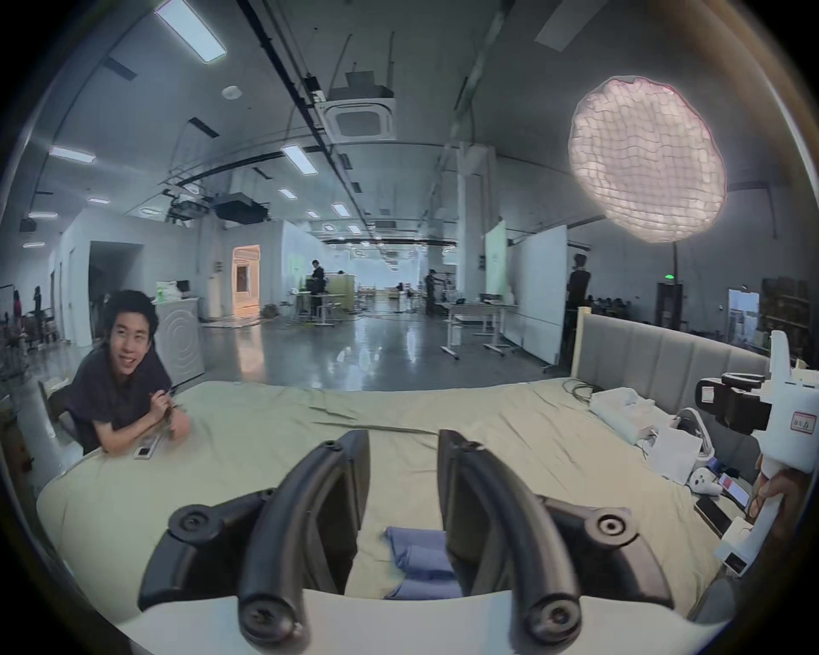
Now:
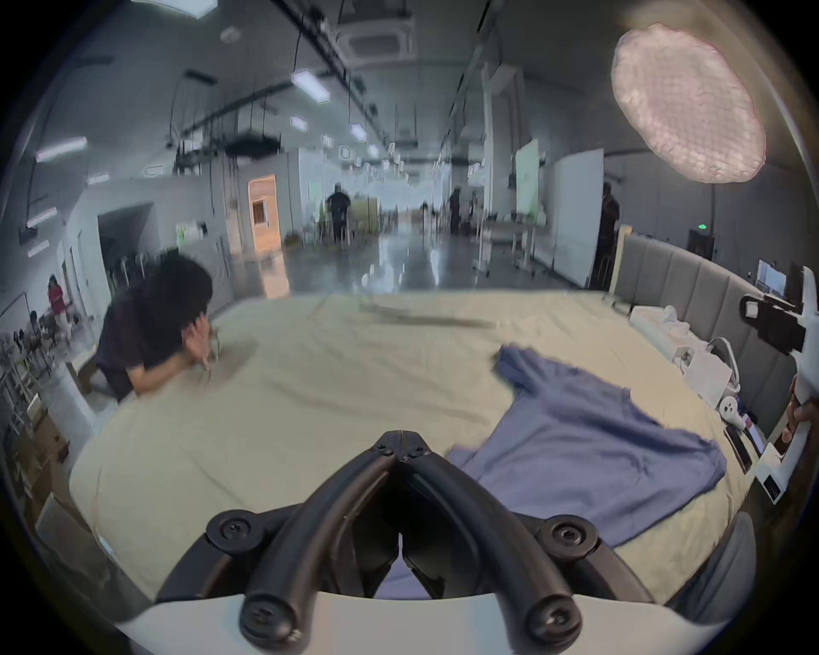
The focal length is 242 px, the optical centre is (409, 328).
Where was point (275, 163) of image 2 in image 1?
[261, 232]
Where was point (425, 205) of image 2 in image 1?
[401, 285]
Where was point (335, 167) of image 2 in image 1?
[318, 241]
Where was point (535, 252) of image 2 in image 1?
[505, 332]
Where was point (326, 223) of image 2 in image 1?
[304, 298]
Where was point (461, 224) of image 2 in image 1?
[436, 305]
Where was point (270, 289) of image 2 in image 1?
[244, 361]
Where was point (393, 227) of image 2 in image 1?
[371, 305]
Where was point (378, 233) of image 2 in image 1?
[354, 311]
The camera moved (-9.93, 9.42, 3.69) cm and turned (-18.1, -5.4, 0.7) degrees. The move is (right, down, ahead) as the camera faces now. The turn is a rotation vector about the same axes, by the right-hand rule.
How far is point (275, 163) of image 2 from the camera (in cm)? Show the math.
Match in image 1: (261, 232)
Lens distortion: too large to triangulate
Depth by eye ~ 519.8 cm
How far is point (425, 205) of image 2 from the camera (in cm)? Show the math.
Match in image 1: (401, 285)
Lens distortion: too large to triangulate
Depth by eye ~ 640.7 cm
